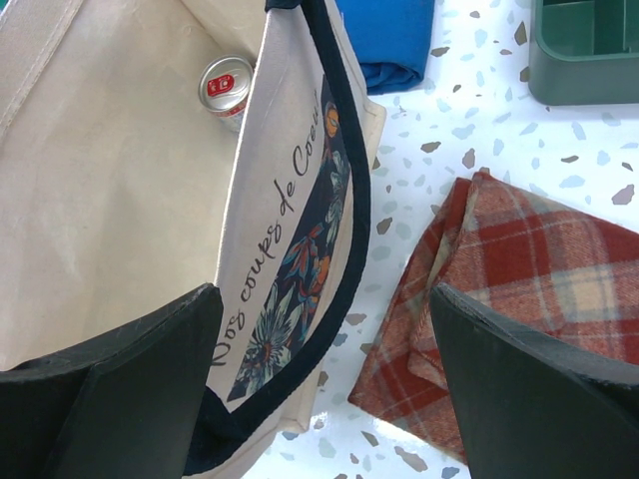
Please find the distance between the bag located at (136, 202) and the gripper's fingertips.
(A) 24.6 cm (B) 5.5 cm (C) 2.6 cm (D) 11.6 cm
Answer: A
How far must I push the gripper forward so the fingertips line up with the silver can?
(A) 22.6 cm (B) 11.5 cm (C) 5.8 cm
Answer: A
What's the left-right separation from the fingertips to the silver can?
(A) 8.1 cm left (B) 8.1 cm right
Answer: A
